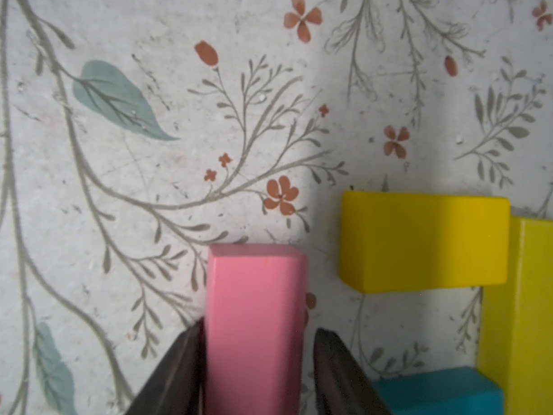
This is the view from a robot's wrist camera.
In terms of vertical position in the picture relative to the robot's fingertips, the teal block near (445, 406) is further down.
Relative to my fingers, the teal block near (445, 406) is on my right.
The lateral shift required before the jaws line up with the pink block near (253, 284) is 0.3cm to the left.
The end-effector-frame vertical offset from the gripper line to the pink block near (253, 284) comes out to 2.5cm up.
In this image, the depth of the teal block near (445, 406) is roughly 10.6cm.
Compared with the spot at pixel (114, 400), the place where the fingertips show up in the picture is higher.
